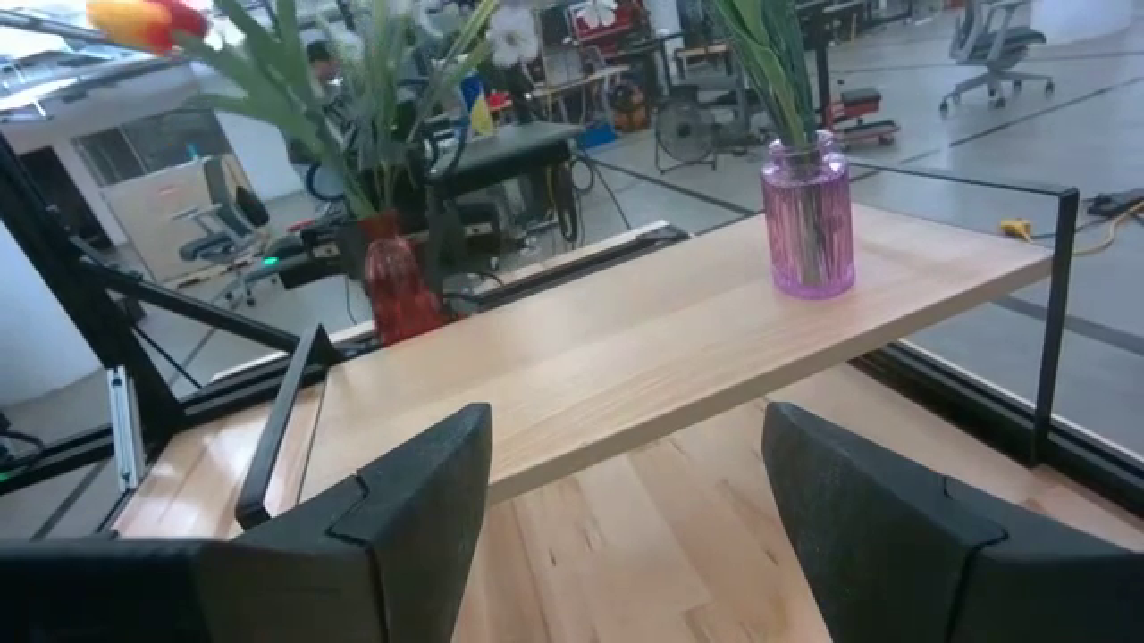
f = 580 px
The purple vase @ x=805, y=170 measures 43 mm across.
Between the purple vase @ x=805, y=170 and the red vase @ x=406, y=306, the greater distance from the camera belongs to the red vase.
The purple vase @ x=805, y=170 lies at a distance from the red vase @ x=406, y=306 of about 339 mm.
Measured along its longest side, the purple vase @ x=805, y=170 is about 79 mm.
